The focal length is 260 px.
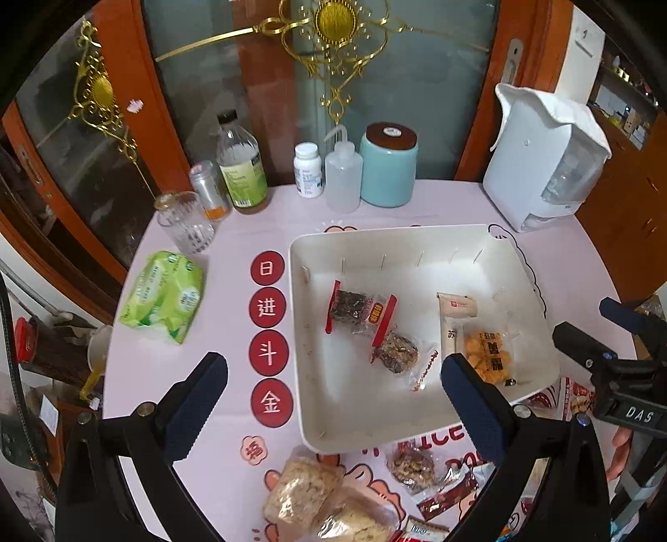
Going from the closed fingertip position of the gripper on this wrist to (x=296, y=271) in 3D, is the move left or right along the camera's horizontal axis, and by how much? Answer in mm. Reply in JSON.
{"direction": "left", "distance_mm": 42}

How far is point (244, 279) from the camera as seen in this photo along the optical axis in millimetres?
382

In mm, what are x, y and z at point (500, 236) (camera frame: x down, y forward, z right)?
(-92, 426, 337)

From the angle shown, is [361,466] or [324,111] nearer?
[361,466]

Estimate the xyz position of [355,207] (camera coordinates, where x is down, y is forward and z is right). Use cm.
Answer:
(-13.6, 44.9, 4.4)

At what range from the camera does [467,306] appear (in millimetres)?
336

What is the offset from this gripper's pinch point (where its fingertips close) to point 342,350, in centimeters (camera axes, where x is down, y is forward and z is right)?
(5.2, 19.4, 1.4)

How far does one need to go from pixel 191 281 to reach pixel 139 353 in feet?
0.50

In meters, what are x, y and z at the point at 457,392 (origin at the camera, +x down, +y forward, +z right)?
(0.045, 0.090, 0.052)

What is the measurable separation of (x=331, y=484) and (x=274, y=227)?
0.40 metres

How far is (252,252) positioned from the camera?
16.08 inches

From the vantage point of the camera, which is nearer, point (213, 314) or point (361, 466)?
point (361, 466)

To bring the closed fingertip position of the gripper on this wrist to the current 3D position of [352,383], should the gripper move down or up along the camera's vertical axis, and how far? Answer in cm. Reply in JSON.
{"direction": "down", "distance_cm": 9.1}

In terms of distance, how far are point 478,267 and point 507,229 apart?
15.8cm

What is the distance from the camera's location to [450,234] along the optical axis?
1.092 feet

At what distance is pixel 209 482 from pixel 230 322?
0.23 m

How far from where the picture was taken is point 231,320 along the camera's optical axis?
347 mm

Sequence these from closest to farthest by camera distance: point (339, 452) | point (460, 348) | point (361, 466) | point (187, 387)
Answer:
point (187, 387) → point (339, 452) → point (361, 466) → point (460, 348)

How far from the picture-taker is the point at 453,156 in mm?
502

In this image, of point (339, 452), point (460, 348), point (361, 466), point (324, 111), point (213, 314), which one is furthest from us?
point (324, 111)

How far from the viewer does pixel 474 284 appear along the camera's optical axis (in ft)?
1.22

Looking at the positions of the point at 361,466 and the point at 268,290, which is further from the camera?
the point at 268,290

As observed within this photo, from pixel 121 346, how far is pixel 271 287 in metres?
0.29

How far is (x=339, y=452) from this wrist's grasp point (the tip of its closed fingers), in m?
0.13

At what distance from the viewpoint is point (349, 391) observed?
0.30 m

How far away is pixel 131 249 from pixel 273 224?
1.906 feet

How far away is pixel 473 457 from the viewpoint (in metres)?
0.24
